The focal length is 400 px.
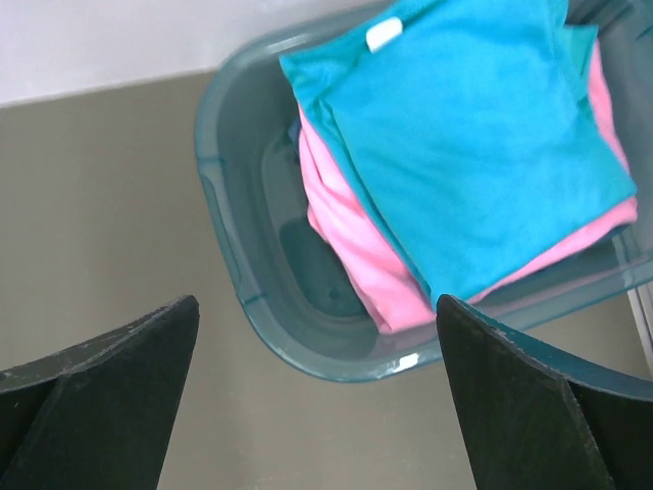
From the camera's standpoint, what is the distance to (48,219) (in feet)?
1.128

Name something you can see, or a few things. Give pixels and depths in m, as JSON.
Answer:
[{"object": "teal plastic basin", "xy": [236, 277], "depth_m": 0.260}, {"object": "turquoise-blue t-shirt", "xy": [480, 143], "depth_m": 0.295}, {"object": "pink t-shirt", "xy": [357, 246], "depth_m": 0.312}]

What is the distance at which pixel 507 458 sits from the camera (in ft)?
0.306

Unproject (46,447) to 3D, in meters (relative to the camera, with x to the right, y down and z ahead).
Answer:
(-0.047, 0.034, 0.067)

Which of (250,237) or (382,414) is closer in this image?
(250,237)

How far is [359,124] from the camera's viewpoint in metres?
0.290

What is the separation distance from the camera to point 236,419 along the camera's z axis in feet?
1.088

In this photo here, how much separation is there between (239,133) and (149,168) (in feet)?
0.365

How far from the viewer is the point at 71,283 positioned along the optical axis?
13.33 inches

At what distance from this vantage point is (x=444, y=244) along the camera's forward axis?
0.951 ft

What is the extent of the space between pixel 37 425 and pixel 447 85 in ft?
1.006

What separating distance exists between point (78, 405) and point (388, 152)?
0.835ft

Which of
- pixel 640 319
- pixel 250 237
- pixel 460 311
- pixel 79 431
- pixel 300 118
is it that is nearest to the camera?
pixel 79 431

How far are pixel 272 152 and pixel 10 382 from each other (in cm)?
29.2

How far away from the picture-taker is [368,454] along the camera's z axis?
0.333 m

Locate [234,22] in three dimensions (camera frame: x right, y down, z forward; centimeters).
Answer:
(-7.4, -18.0, 31.7)

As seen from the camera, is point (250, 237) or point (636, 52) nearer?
point (250, 237)

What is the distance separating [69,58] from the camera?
1.040 feet
